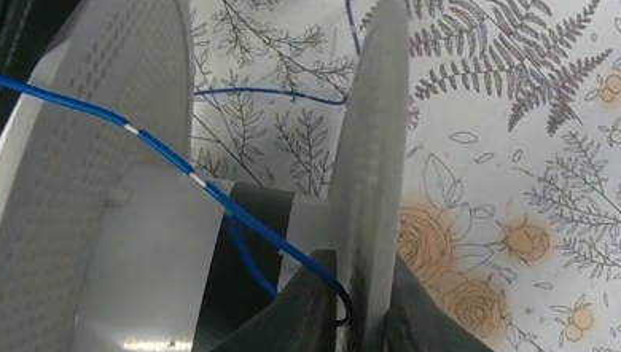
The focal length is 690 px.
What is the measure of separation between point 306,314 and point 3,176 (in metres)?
0.06

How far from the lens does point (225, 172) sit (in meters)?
0.30

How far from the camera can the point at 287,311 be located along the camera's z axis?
0.11 meters

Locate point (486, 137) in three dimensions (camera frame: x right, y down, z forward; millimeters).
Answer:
(80, -17, 309)

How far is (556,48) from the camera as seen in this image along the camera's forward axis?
0.31m

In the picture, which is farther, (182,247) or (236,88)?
(236,88)

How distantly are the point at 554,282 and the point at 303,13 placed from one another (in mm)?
167

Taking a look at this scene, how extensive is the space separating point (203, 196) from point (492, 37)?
18.4 cm

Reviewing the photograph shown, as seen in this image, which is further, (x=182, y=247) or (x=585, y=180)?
(x=585, y=180)

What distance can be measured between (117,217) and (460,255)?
0.18 m

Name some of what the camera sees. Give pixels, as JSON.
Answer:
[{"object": "blue cable", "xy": [163, 148]}]

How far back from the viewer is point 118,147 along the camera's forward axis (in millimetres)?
172

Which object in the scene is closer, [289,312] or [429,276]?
[289,312]

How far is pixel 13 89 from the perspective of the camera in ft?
0.42

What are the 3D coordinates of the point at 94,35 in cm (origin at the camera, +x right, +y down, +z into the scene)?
(-4.3, -2.8, 14.2)

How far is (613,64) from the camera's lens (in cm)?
31.1

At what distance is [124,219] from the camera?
172mm

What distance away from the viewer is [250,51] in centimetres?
30.6
